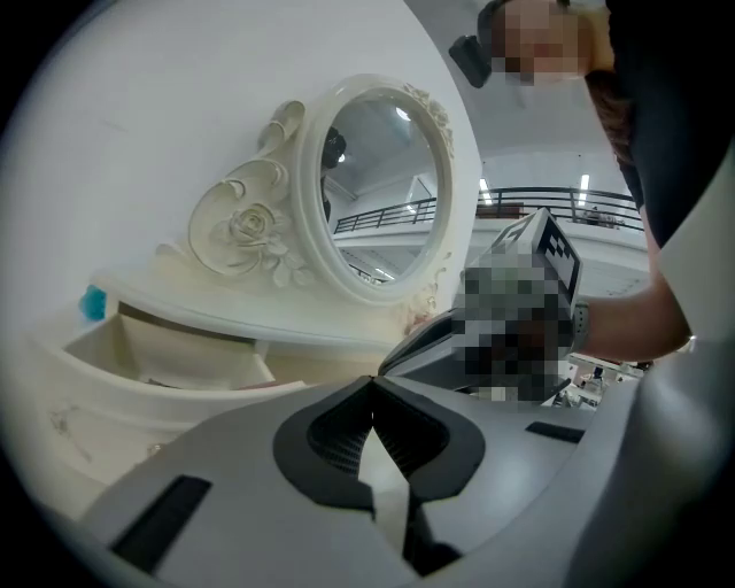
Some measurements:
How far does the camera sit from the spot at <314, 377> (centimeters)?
That's 26.4cm.
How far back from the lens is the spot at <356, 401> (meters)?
The depth is 0.085m.
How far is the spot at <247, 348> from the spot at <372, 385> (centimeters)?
~14.2cm
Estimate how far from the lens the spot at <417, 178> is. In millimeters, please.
Close to 504mm.
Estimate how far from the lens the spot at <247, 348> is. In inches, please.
Around 6.1in.
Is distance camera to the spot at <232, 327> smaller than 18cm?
Yep
